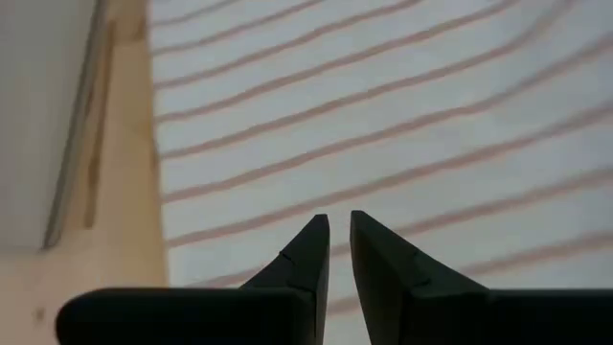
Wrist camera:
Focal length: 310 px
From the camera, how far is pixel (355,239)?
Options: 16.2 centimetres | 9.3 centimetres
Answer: 9.3 centimetres
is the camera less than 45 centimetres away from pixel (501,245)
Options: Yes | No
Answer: Yes
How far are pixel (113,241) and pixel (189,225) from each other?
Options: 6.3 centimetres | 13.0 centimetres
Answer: 6.3 centimetres
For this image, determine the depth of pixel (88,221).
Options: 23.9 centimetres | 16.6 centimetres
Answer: 23.9 centimetres
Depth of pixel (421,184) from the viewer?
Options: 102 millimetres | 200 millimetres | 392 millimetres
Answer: 200 millimetres
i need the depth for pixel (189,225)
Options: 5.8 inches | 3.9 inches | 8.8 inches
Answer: 8.8 inches
